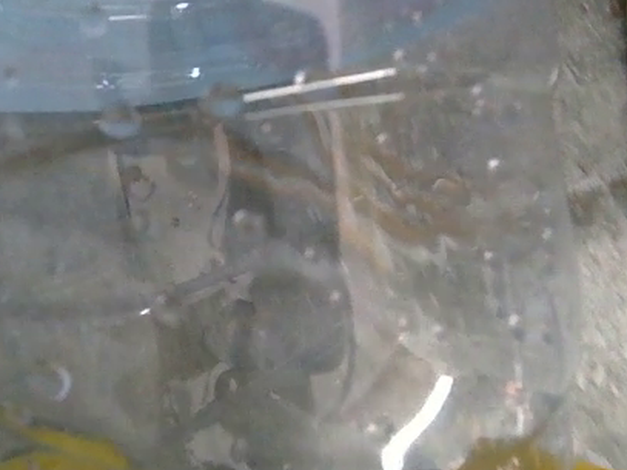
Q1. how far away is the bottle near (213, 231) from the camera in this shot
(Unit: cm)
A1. 11.2 centimeters.

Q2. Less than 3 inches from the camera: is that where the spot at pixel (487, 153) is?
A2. Nope.

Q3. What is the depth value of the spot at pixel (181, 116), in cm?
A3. 10.8 centimeters.

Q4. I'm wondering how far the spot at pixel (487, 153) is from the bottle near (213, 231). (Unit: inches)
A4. 2.7 inches.

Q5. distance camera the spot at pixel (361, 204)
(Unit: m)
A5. 0.125 meters.

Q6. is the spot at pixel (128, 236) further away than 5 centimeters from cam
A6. Yep.

